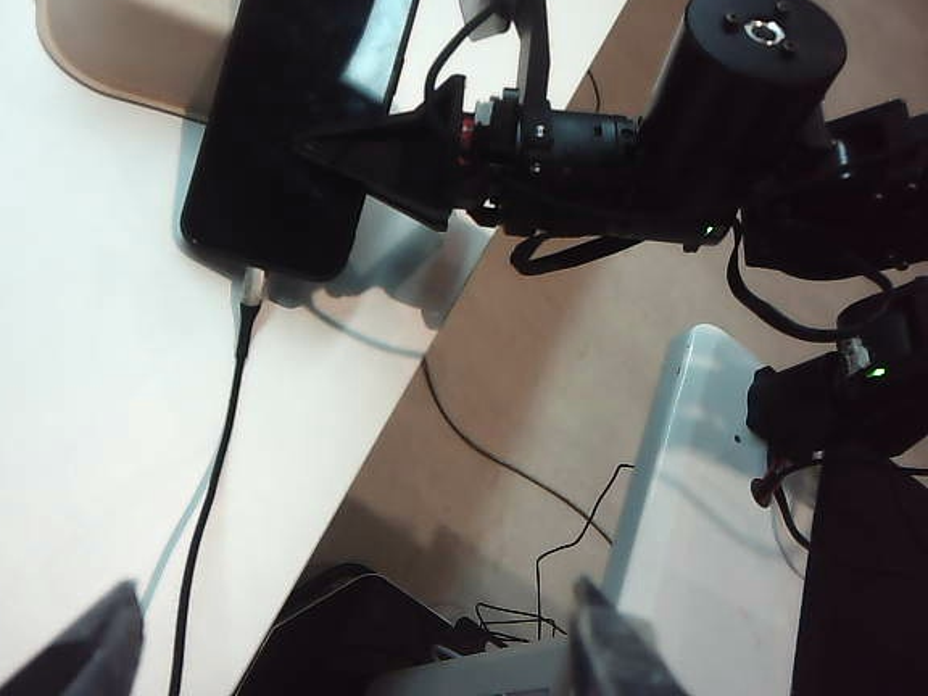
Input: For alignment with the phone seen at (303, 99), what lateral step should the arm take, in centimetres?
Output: 5.5 cm to the left
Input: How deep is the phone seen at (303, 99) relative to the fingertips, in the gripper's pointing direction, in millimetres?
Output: 305 mm
